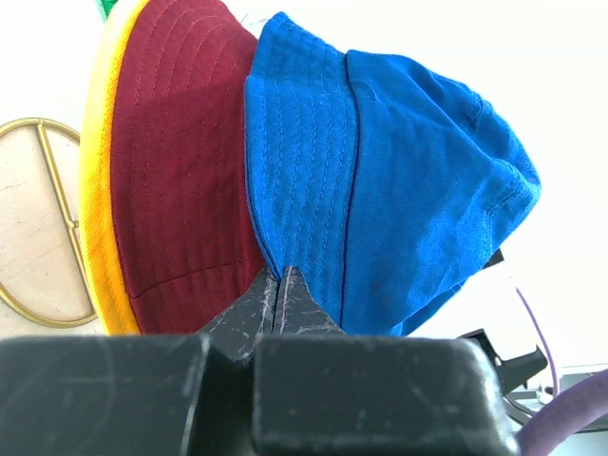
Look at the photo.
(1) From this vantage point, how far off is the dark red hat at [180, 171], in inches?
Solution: 6.2 in
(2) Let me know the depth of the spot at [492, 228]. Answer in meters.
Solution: 0.209 m
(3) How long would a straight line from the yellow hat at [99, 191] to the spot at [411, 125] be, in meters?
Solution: 0.147 m
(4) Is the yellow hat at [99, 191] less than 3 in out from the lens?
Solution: no
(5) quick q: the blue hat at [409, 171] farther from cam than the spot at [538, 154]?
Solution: no
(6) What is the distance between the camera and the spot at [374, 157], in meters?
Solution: 0.179 m
